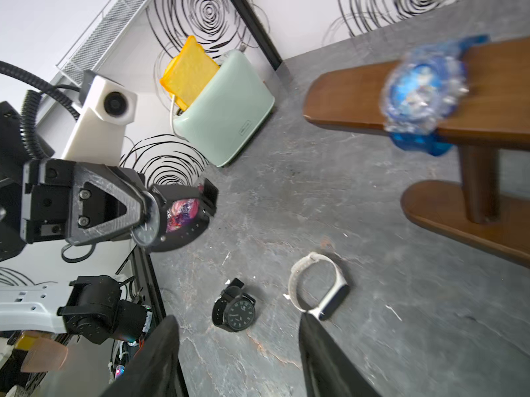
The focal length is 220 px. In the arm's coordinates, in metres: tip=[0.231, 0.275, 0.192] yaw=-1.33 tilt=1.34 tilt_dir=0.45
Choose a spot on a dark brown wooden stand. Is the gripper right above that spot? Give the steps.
Dark brown wooden stand: at (488, 218)
Where the gripper would land: (382, 385)
Offset right in the image ≈ 0.128 m
Offset up in the image ≈ 0.090 m
Image right, in the arm's axes = (cos(yaw), sin(yaw)) = (cos(-1.33), sin(-1.33)) = (0.238, -0.971)
Image up, in the arm's axes = (-sin(yaw), cos(yaw)) = (0.971, 0.238)
Move = offset right × image right + offset up × image up = 0.128 × (0.238, -0.971) + 0.090 × (0.971, 0.238) = (0.118, -0.103) m
Goal = tip + move = (0.231, 0.275) + (0.118, -0.103) = (0.349, 0.172) m
Length of the move = √(0.118² + (-0.103)²) = 0.157 m
Lined up (within 0.02 m)? 0.157 ≥ 0.02, so no
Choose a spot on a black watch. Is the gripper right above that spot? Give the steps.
Black watch: at (234, 308)
Where the gripper would land: (382, 385)
Offset right in the image ≈ -0.137 m
Offset up in the image ≈ 0.081 m
Image right, in the arm's axes = (cos(yaw), sin(yaw)) = (cos(-1.33), sin(-1.33)) = (0.238, -0.971)
Image up, in the arm's axes = (-sin(yaw), cos(yaw)) = (0.971, 0.238)
Move = offset right × image right + offset up × image up = -0.137 × (0.238, -0.971) + 0.081 × (0.971, 0.238) = (0.046, 0.152) m
Goal = tip + move = (0.231, 0.275) + (0.046, 0.152) = (0.277, 0.427) m
Length of the move = √(0.046² + 0.152²) = 0.159 m
Lined up (within 0.02 m)? 0.159 ≥ 0.02, so no
